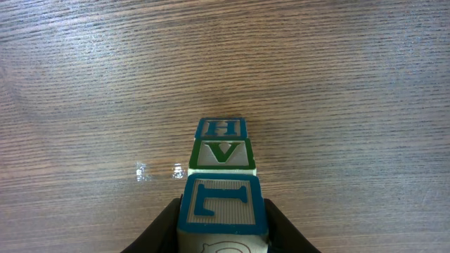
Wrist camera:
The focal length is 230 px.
The depth at the blue-faced top cube at [218, 128] is 131 millimetres.
The arm's lateral step to align the jaws with the blue-faced top cube at [218, 128] is 3 millimetres left.
The up/down move of the end effector in its own frame that lines it up with the blue-faced top cube at [218, 128] is 15 millimetres up.
